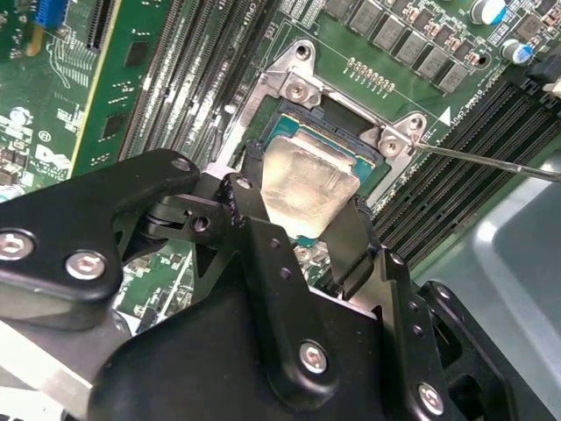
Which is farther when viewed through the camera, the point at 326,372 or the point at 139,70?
the point at 139,70

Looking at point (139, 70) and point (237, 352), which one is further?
point (139, 70)

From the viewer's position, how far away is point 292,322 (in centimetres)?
6.7

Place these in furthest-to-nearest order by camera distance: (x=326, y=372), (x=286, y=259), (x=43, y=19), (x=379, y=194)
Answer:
(x=379, y=194), (x=43, y=19), (x=286, y=259), (x=326, y=372)

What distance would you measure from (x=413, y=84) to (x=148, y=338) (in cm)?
13.1

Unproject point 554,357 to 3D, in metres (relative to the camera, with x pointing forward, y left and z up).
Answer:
(0.122, -0.098, -0.053)

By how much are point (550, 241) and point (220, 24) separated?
15.8 cm

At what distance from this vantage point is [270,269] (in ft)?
0.253

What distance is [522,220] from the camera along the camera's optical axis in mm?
159

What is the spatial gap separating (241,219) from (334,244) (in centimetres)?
6.4

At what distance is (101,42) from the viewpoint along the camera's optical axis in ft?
0.403

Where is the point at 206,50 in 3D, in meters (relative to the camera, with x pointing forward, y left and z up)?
(0.131, 0.027, 0.060)

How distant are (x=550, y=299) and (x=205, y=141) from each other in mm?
153

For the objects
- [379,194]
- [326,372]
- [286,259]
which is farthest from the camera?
[379,194]

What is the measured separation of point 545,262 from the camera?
14.1cm

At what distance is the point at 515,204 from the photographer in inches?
6.44

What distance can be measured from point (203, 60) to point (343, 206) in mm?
82

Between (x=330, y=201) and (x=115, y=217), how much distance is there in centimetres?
9.5

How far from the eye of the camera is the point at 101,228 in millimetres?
69

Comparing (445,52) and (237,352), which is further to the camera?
(445,52)

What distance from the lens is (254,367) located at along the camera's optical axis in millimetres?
63

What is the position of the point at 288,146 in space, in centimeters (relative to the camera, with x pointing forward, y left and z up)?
(13.6, -0.4, 2.5)

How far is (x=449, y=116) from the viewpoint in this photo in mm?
144
